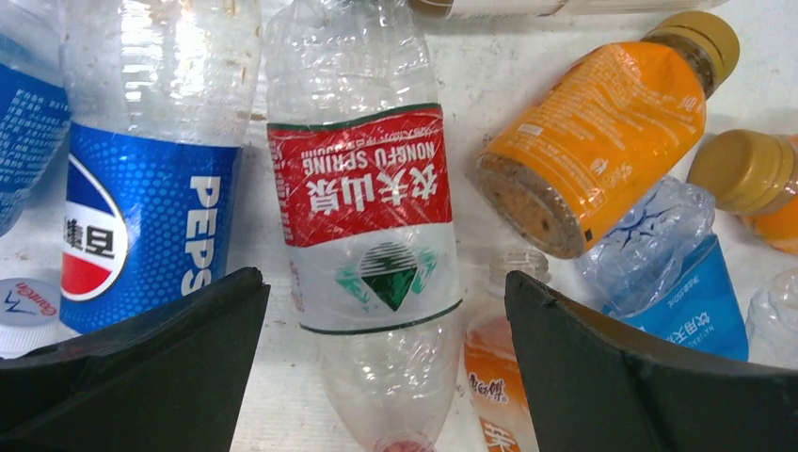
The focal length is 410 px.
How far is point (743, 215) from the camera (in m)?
0.207
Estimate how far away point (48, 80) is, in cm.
13.8
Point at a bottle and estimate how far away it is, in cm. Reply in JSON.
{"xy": [582, 154], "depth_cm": 15.2}
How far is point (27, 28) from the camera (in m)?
0.132
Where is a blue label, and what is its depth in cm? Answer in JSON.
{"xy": [151, 188], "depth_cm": 13.5}
